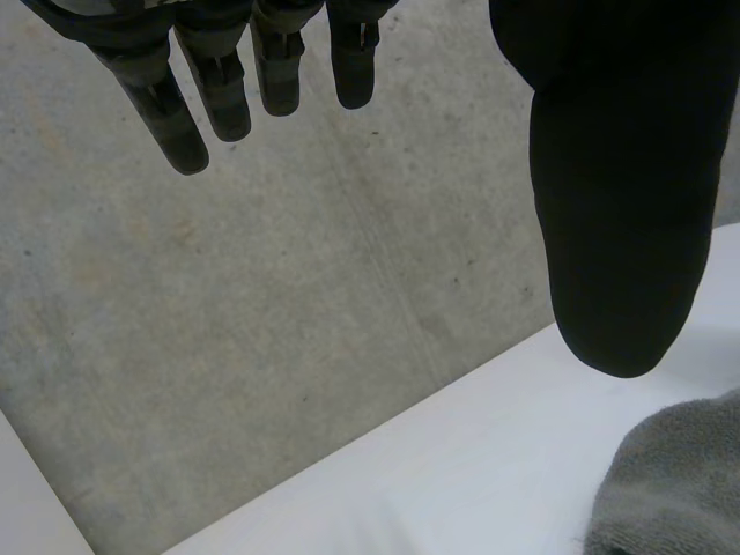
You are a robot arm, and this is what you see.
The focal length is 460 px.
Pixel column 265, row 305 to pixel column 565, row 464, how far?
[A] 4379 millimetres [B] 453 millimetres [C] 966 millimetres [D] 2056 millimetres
[B]
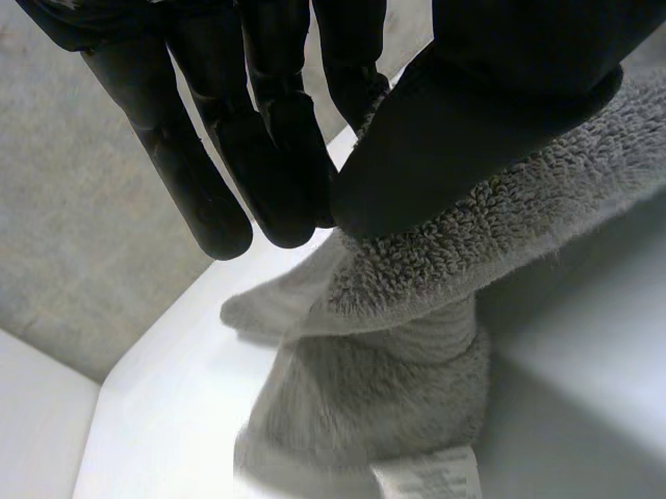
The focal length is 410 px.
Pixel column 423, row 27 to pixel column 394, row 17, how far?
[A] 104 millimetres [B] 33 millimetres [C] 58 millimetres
[C]
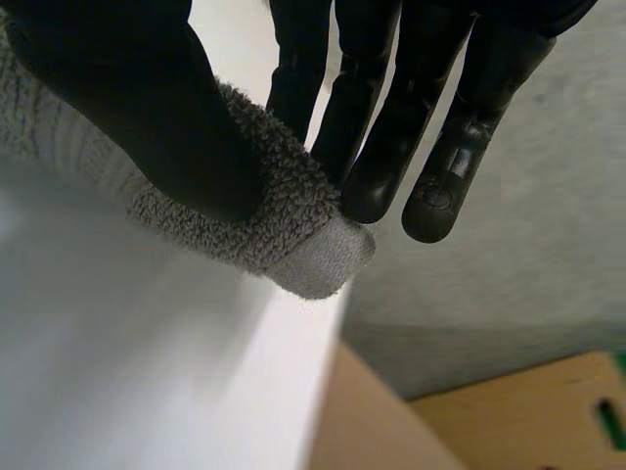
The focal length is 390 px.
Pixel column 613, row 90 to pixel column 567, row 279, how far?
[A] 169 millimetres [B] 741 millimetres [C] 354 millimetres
[C]
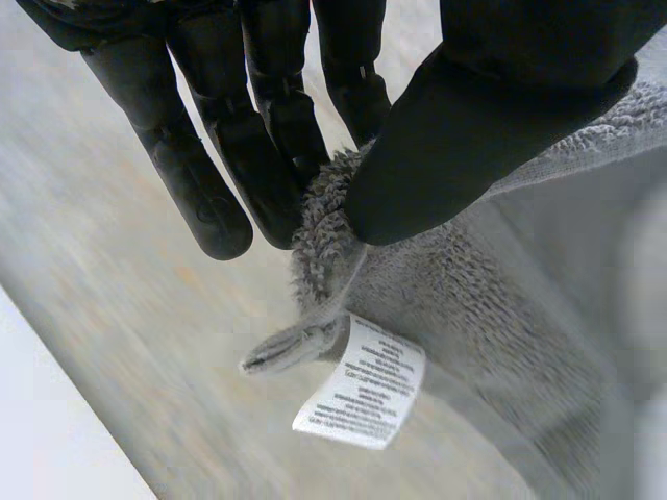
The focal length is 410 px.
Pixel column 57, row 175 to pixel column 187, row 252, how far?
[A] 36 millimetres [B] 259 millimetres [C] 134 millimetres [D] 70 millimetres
[B]
